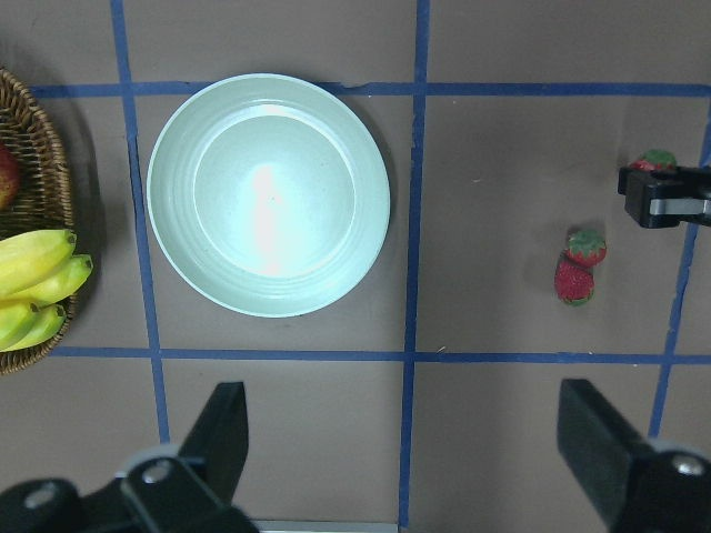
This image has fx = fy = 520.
Operator: The plate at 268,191 — how far ahead of the fingertips along the approach axis?
Robot: approx. 11 inches
Operator: Give the lateral move that would center the gripper on the strawberry at 586,249.
Robot: 6 inches right
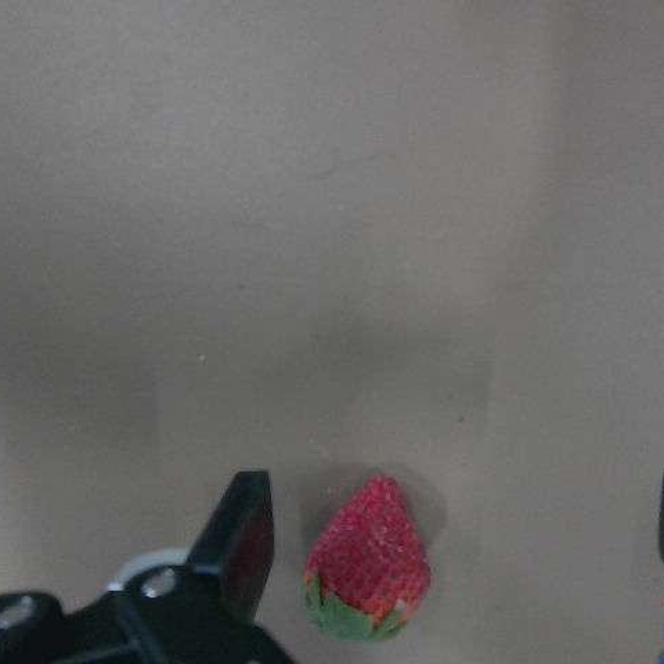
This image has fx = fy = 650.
Operator: Give the lateral move that would center the gripper on the strawberry.
Robot: 1 inch left
